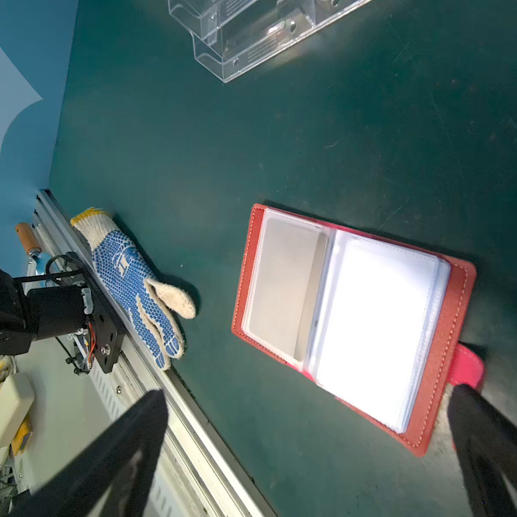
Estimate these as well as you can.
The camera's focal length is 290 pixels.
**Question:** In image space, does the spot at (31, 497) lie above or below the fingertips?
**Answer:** Below

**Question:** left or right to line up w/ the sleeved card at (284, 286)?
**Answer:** Left

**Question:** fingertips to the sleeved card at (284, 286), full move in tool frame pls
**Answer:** Left: 1.3 centimetres; down: 3.0 centimetres; forward: 11.6 centimetres

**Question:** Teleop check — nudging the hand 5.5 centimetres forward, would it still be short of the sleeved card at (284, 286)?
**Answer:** Yes

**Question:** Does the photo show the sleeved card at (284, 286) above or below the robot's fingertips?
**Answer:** Above

